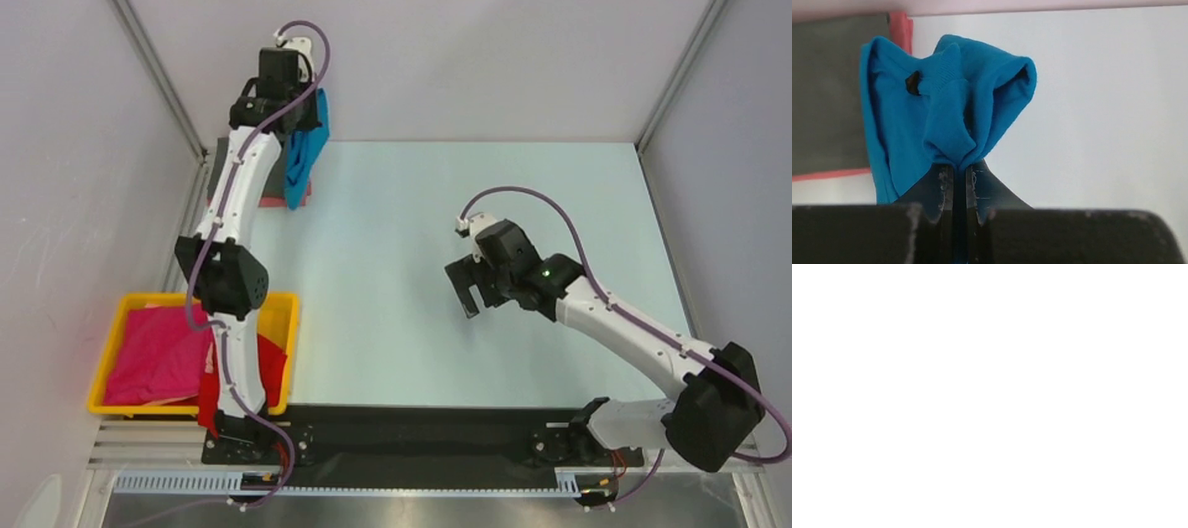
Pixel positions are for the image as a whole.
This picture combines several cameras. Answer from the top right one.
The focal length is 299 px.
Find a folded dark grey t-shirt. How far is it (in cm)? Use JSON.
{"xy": [793, 96], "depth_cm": 36.8}
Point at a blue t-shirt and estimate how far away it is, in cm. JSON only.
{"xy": [946, 108], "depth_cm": 11.6}
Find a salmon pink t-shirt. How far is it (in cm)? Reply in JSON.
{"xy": [901, 27], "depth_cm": 39.7}
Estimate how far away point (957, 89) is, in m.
0.12
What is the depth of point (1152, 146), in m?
0.41
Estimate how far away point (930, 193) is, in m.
0.09
